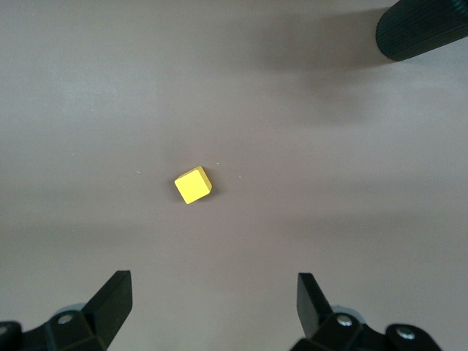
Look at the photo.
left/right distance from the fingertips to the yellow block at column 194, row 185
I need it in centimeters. Left: 6.1 centimeters.
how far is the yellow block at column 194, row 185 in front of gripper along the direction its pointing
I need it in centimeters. 34.8 centimeters.
